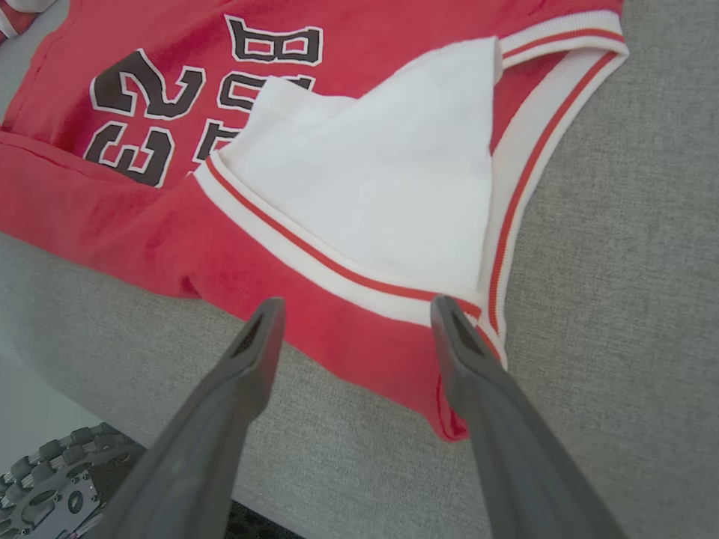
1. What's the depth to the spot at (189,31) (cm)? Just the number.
22.1
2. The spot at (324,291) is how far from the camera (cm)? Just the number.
15.0
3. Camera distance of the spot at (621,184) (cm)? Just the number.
13.7
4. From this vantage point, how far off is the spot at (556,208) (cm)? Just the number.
14.2
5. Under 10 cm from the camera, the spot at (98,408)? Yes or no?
No.
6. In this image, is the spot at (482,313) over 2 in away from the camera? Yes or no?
Yes.
